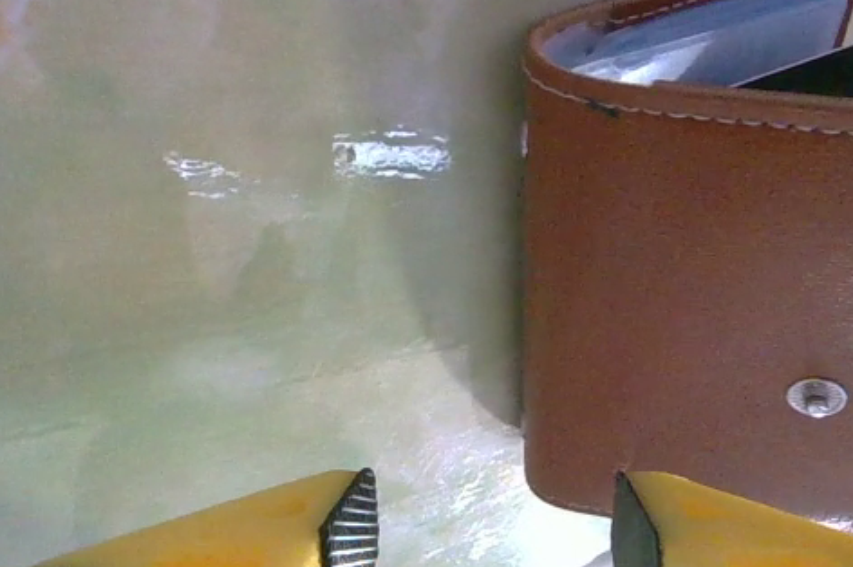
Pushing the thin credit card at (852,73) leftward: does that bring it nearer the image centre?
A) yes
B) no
A
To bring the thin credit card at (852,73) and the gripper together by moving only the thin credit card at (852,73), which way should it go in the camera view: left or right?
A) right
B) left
B
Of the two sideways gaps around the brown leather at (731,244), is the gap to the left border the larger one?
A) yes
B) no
A
